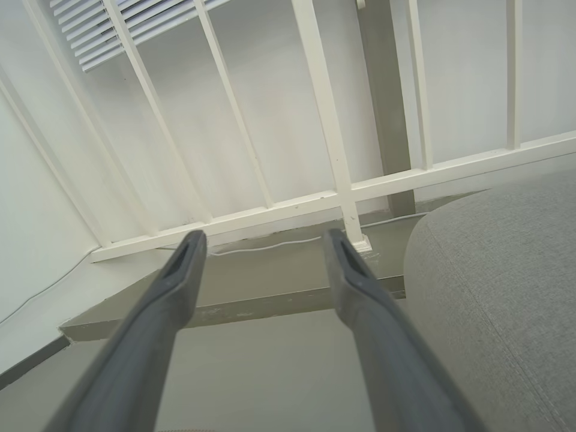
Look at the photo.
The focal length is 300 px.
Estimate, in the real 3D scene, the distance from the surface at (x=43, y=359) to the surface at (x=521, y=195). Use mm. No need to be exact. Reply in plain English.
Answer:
The surface at (x=43, y=359) and the surface at (x=521, y=195) are 1324mm apart.
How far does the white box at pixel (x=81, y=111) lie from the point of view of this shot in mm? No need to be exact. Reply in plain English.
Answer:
There isn't a white box in this view.
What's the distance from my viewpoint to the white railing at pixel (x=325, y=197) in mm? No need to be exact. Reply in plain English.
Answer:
The estimated depth of the white railing at pixel (x=325, y=197) from the camera is 782mm.
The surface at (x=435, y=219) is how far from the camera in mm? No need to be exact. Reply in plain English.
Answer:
The range from the camera to the surface at (x=435, y=219) is 453mm.
